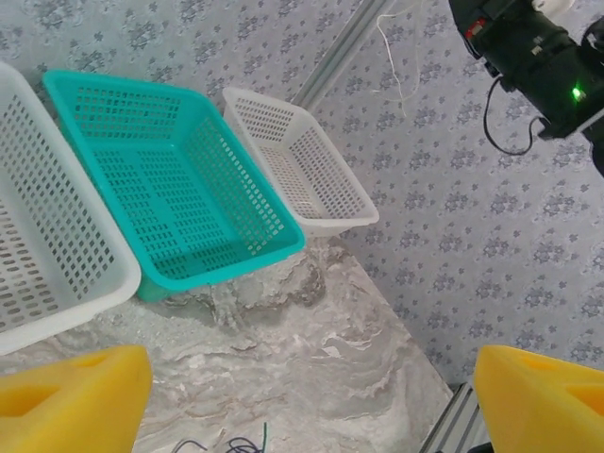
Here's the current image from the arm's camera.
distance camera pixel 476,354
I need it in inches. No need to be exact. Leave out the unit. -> 30
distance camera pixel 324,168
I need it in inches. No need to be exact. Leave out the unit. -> 34
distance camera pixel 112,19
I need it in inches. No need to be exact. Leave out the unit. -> 20
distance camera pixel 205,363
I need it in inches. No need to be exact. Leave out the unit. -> 18
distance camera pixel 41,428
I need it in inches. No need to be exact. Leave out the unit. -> 2
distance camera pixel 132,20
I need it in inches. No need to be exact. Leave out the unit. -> 21
